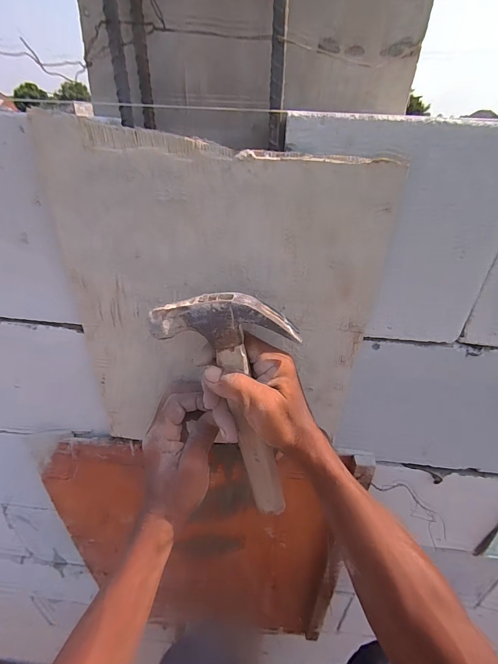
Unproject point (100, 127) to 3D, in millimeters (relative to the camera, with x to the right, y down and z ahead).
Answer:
(-117, -161, 262)

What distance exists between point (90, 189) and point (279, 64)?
17.9 cm

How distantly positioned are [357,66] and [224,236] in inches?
7.54

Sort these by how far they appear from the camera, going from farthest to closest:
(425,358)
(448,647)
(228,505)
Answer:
(228,505)
(425,358)
(448,647)

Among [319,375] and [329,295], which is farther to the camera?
[319,375]

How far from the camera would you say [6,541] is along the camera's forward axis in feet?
2.323

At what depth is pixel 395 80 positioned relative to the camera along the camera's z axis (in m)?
0.299

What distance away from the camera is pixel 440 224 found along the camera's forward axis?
11.47 inches

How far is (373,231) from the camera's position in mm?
290

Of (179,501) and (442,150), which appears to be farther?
(179,501)

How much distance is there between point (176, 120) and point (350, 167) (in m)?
0.179

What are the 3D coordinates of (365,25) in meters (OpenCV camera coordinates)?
(0.098, -0.259, 0.281)

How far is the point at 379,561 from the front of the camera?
0.291 meters

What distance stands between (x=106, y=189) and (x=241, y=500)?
0.455 m

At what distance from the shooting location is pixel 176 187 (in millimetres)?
281

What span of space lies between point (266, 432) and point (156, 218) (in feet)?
0.706

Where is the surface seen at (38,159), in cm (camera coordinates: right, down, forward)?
(-17.7, -14.5, 28.0)

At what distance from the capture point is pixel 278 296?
33.0cm

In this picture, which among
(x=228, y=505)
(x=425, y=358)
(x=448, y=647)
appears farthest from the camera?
(x=228, y=505)

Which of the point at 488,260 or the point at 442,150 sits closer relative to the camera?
the point at 442,150

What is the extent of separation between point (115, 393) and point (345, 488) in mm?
283

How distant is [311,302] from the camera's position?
333 mm

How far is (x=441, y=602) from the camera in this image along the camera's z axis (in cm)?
27.9
